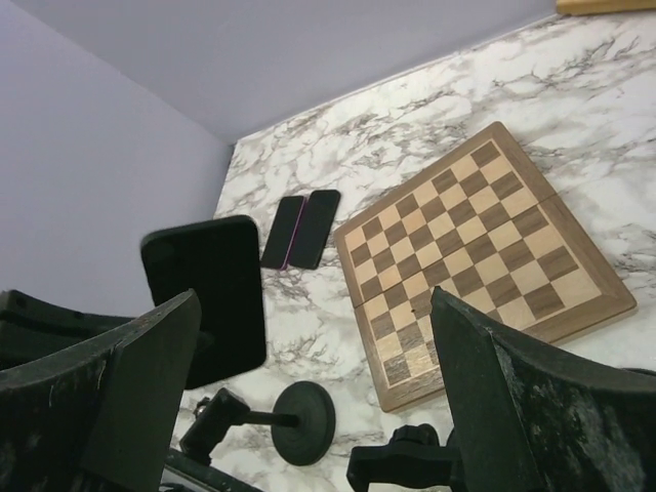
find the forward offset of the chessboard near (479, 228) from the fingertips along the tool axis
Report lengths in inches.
9.9 inches
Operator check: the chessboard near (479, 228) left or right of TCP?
Right
